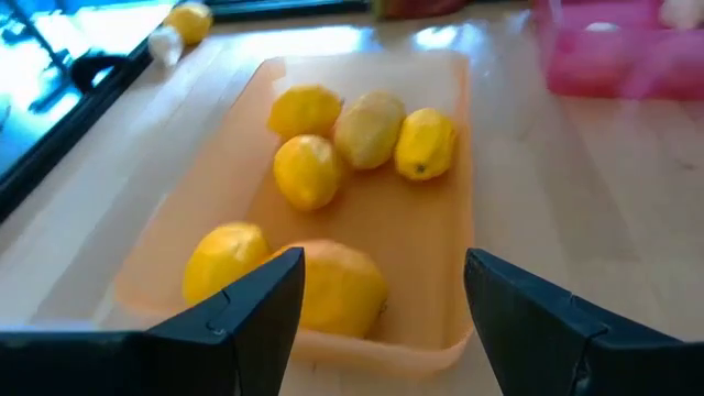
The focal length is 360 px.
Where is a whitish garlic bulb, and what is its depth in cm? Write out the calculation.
Location: (165, 42)
Endpoints: (152, 32), (178, 58)
Apparent size = sqrt((178 - 152)^2 + (58 - 32)^2) = 37 px
Actual size: about 5.4 cm
Depth = focal length * actual size / apparent size = 360 * 5.4 / 37 = 52.5 cm
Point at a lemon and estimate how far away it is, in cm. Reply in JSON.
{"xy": [231, 252], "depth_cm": 20.7}
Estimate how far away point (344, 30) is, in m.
0.506
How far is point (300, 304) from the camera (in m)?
0.098
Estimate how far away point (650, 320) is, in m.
0.203
